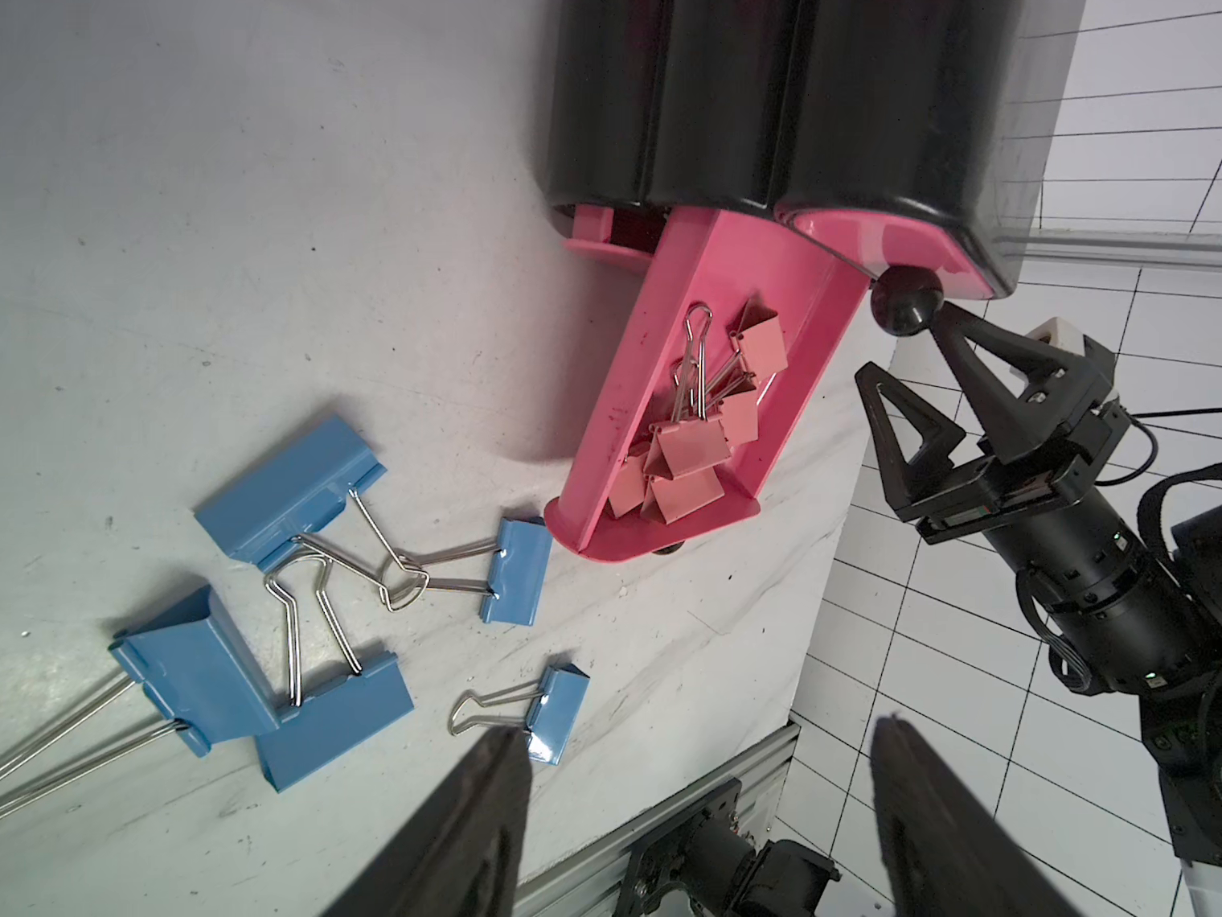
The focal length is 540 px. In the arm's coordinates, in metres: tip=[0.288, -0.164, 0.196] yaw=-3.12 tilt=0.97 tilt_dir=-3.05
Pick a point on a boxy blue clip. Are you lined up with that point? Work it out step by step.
Boxy blue clip: pixel (284, 499)
Going straight down, the gripper lands at: (264, 476)
Offset right in the image ≈ 0.002 m
Offset up in the image ≈ -0.007 m
Image right, in the arm's axes = (cos(yaw), sin(yaw)) = (cos(-3.12), sin(-3.12)) = (-1.000, -0.022)
Image up, in the arm's axes = (-sin(yaw), cos(yaw)) = (0.022, -1.000)
Move = offset right × image right + offset up × image up = 0.002 × (-1.000, -0.022) + (-0.007) × (0.022, -1.000) = (-0.002, 0.007) m
Goal = tip + move = (0.288, -0.164) + (-0.002, 0.007) = (0.286, -0.157) m
Distance to move = √((-0.002)² + 0.007²) = 0.007 m
Lined up (within 0.02 m)? 0.007 < 0.02, so yes
